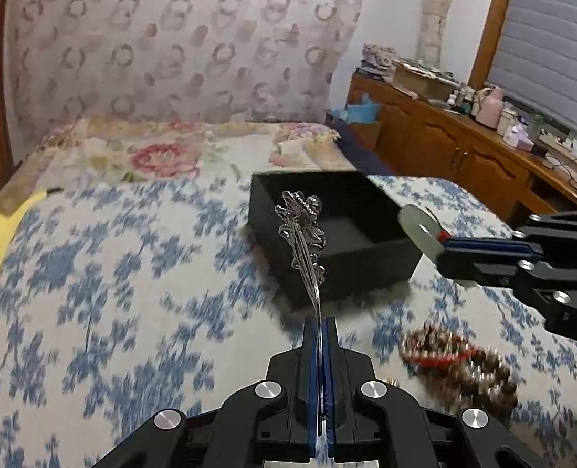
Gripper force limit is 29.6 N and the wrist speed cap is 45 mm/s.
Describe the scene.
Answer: A bed with a white and blue patterned cover holds an open black box and a pile of brown and red beaded accessories. Black gripper parts reach in from the bottom and the right, with a shiny silver twisted piece at the lower one. Behind the bed are a patterned curtain and a wooden cabinet with many items on top.
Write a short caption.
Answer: A robot gripper works over a patterned bed with an open black box and small accessories on it.
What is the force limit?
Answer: 29.6 N
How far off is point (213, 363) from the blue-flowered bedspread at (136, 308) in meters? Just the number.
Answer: 0.078
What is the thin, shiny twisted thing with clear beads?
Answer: A silver, jewelled hair accessory, by its look
